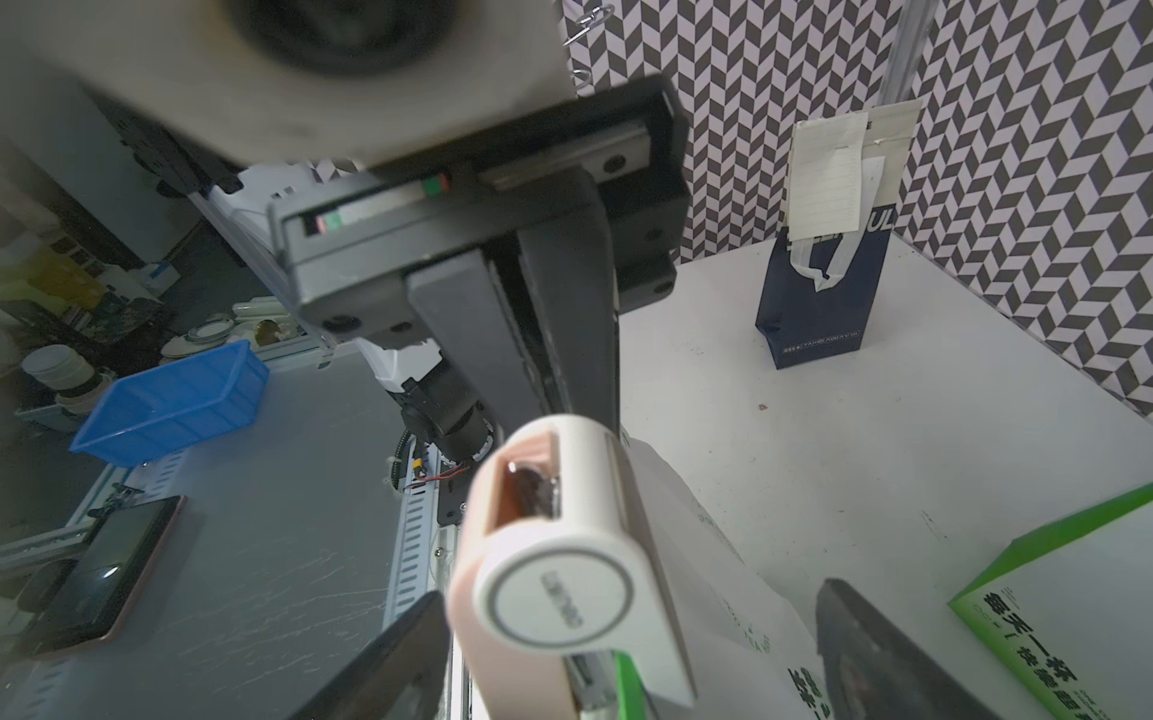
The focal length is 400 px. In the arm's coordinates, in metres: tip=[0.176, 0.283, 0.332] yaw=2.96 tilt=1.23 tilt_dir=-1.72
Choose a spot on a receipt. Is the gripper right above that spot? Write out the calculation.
Receipt: at (823, 180)
Spot straight below the gripper: below the picture
Gap right in the picture ~ 0.201 m
Gap up in the picture ~ 0.378 m
Picture right, in the arm's axes = (cos(yaw), sin(yaw)) = (cos(2.96), sin(2.96)) = (-0.984, 0.181)
Picture up, in the arm's axes = (-sin(yaw), cos(yaw)) = (-0.181, -0.984)
Move = gap right * picture right + gap up * picture up = 0.201 * (-0.984, 0.181) + 0.378 * (-0.181, -0.984) = (-0.266, -0.336) m
New position = tip + move = (0.176, 0.283) + (-0.266, -0.336) = (-0.090, -0.053) m
Length of the move = sqrt((-0.266)**2 + (-0.336)**2) = 0.429 m
Lined up (within 0.02 m)? 0.429 >= 0.02, so no
